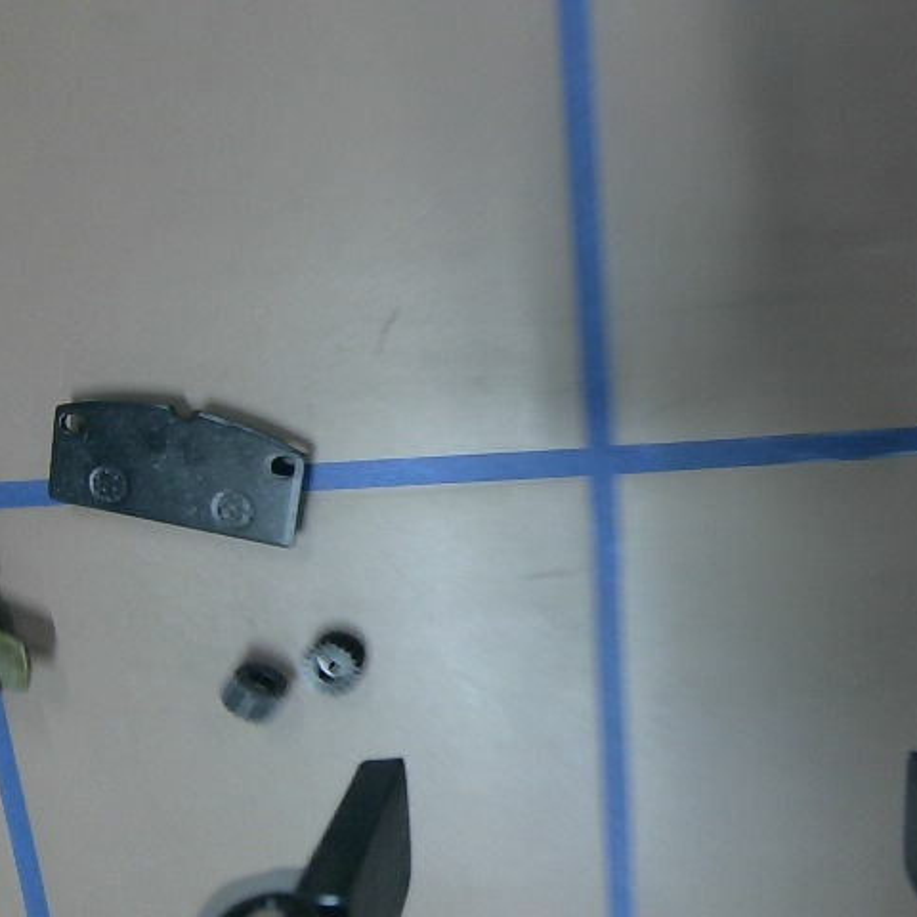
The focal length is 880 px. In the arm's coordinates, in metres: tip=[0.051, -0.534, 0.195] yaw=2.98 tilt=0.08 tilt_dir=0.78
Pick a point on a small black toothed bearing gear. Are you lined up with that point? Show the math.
Small black toothed bearing gear: pixel (335, 660)
Spot straight below the gripper: (639, 523)
Offset right in the picture: about -0.120 m
Offset up in the picture: about -0.052 m
Picture right, in the arm's axes = (cos(yaw), sin(yaw)) = (cos(2.98), sin(2.98)) = (-0.987, 0.161)
Picture up, in the arm's axes = (-sin(yaw), cos(yaw)) = (-0.161, -0.987)
Move = offset right * picture right + offset up * picture up = -0.120 * (-0.987, 0.161) + (-0.052) * (-0.161, -0.987) = (0.127, 0.032) m
New position = tip + move = (0.051, -0.534) + (0.127, 0.032) = (0.178, -0.502) m
Distance to move = sqrt(0.127^2 + 0.032^2) = 0.131 m
Lined up (within 0.02 m)? 0.131 >= 0.02, so no
